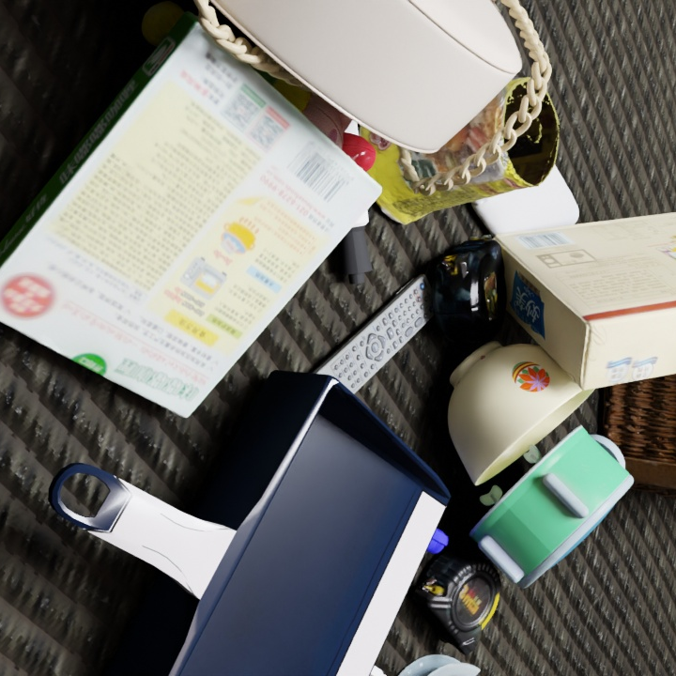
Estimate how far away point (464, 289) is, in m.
0.615
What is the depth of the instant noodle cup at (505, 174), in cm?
57.7
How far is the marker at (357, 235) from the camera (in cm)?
56.0
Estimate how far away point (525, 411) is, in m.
0.609
